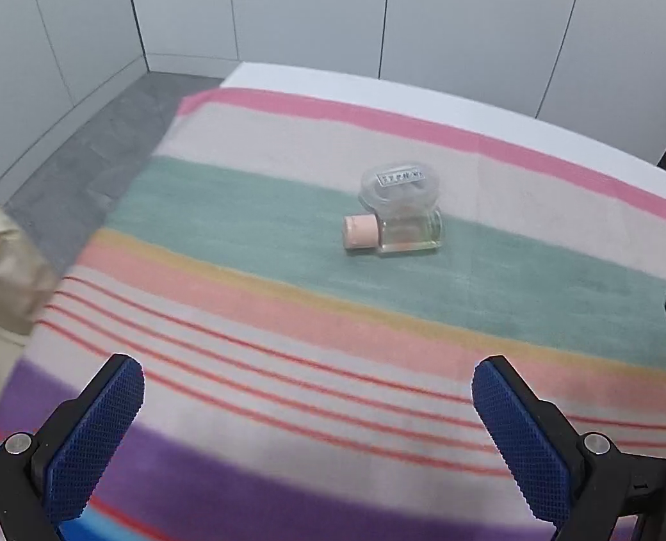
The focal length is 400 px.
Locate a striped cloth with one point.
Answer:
(374,358)

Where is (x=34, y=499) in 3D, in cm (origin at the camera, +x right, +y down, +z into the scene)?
(-5.1, 4.2, 4.5)

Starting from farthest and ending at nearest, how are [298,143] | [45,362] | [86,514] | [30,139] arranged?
[30,139], [298,143], [45,362], [86,514]

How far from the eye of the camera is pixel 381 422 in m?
0.188

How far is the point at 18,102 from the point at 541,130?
123.3 cm

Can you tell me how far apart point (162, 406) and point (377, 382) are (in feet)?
0.372

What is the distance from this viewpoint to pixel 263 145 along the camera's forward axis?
0.982 feet

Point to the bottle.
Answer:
(397, 234)

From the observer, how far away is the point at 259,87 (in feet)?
1.164

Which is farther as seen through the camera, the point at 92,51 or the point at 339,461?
the point at 92,51

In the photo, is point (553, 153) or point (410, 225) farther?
point (553, 153)

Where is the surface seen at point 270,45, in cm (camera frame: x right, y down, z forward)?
(-18.2, -67.9, 104.0)

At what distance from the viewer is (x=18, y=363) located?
0.184m

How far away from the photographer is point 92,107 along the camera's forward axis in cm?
107.0

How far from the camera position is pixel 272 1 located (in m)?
0.912

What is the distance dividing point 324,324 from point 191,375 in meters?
0.078

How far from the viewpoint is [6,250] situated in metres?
0.192

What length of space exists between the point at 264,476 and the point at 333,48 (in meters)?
1.100

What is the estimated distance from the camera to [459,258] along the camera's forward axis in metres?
0.247
